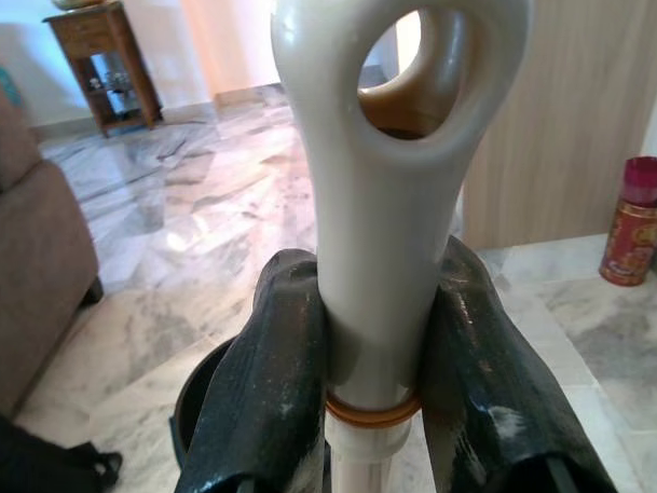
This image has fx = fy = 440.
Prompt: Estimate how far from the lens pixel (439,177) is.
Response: approximately 2.3 inches

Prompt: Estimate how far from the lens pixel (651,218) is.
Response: approximately 38.1 inches

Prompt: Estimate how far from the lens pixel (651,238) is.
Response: approximately 39.3 inches

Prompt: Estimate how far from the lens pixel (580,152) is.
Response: approximately 43.2 inches

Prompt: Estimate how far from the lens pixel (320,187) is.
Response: approximately 2.5 inches

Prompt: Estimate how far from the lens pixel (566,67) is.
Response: approximately 38.1 inches

